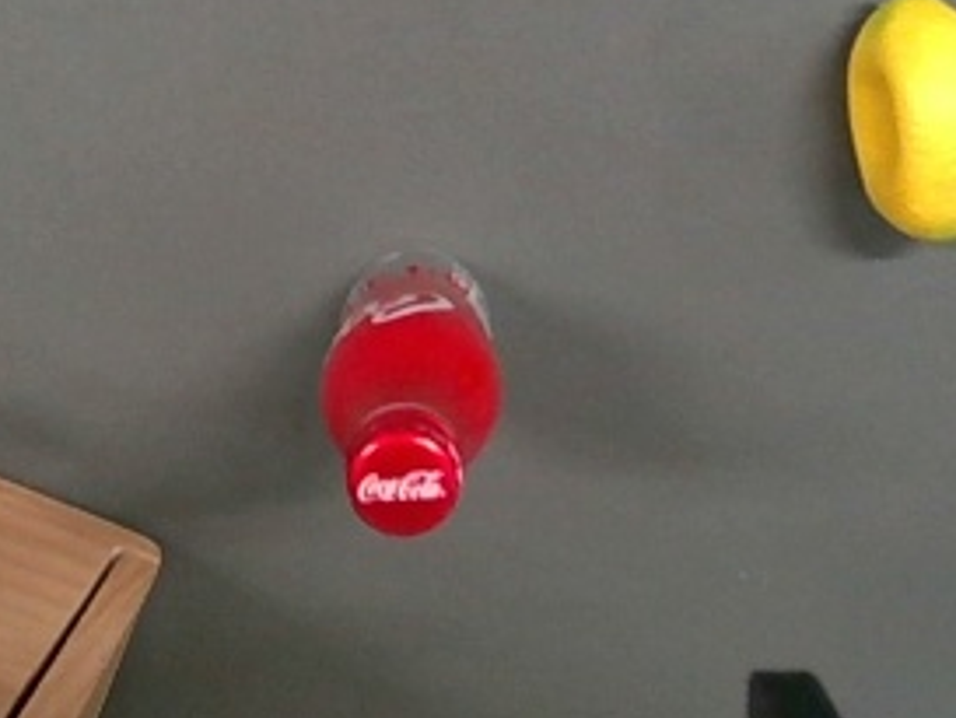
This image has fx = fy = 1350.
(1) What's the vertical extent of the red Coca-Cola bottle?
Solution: roughly 19.0 cm
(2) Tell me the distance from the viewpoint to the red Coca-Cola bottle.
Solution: roughly 36.1 cm
